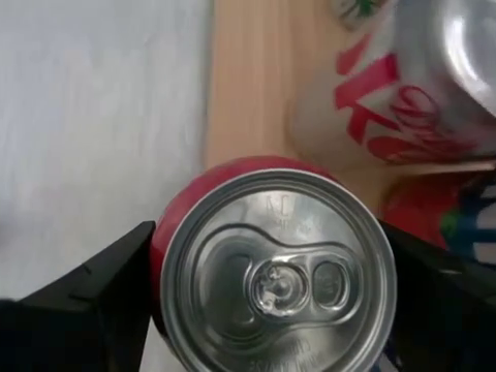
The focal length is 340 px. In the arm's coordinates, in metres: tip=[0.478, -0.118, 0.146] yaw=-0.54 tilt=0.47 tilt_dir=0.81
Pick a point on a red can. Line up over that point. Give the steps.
Red can: pixel (274, 271)
Where the gripper would land: (263, 243)
Gap right in the picture ≈ -0.003 m
Gap up in the picture ≈ -0.004 m
Picture right, in the arm's axes = (cos(yaw), sin(yaw)) = (cos(-0.54), sin(-0.54)) = (0.858, -0.514)
Picture up, in the arm's axes = (-sin(yaw), cos(yaw)) = (0.514, 0.858)
Move = gap right × picture right + gap up × picture up = -0.003 × (0.858, -0.514) + (-0.004) × (0.514, 0.858) = (-0.005, -0.002) m
Target = tip + move = (0.478, -0.118) + (-0.005, -0.002) = (0.473, -0.120) m
Distance to move = √((-0.005)² + (-0.002)²) = 0.005 m
Lined up before moving (within 0.02 m)? 0.005 < 0.02, so yes
